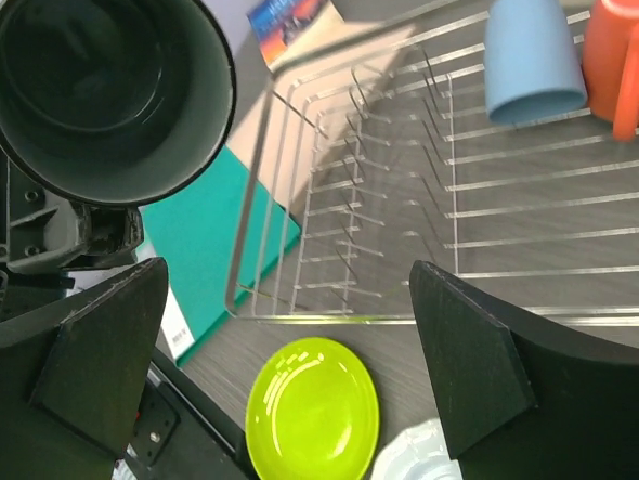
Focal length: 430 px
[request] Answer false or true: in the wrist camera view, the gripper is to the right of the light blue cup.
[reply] false
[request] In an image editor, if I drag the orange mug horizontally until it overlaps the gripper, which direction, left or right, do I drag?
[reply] left
